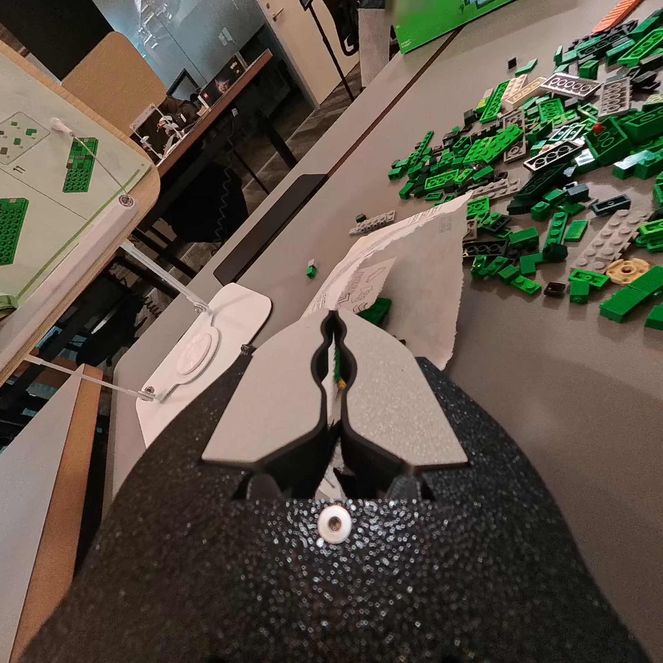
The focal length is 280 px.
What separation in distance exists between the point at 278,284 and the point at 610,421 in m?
0.328

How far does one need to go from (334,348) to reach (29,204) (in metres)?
0.314

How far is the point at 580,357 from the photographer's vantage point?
0.147 m

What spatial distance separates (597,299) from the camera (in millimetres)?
156

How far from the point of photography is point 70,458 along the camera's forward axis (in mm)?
344

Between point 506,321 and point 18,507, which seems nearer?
point 506,321

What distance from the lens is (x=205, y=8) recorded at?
2745 mm

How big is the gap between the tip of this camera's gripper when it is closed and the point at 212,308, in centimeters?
33.9

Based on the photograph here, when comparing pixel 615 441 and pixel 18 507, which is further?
pixel 18 507

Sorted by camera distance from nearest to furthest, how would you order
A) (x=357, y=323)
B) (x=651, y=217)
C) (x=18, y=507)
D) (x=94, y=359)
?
(x=357, y=323), (x=651, y=217), (x=18, y=507), (x=94, y=359)

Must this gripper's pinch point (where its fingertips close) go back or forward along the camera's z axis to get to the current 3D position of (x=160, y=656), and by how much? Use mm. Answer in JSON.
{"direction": "back", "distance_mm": 107}

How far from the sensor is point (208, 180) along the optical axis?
1.500m

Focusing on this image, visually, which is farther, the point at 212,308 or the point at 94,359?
the point at 94,359

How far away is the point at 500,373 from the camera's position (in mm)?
164

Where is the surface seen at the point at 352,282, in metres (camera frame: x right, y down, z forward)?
(0.011, -0.027, 0.153)

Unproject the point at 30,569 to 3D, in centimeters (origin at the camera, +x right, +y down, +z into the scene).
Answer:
(-26.2, 20.7, 24.2)

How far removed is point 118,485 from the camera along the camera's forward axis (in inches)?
12.74

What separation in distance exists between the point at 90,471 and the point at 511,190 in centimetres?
58.9

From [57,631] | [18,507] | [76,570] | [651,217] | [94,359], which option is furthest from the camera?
[94,359]

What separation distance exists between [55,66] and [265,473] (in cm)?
170.2

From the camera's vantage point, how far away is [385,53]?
7.259 feet

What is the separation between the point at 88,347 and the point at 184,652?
2427mm

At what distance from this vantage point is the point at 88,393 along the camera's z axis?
453 millimetres

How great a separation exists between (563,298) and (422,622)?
189 millimetres

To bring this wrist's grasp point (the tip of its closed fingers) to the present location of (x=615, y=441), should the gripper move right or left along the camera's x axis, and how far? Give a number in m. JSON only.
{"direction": "right", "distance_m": 0.127}

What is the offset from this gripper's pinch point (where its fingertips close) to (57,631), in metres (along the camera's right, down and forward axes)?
(-0.041, 0.053, -0.103)

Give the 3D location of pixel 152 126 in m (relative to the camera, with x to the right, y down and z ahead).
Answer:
(-0.833, -0.957, 1.296)
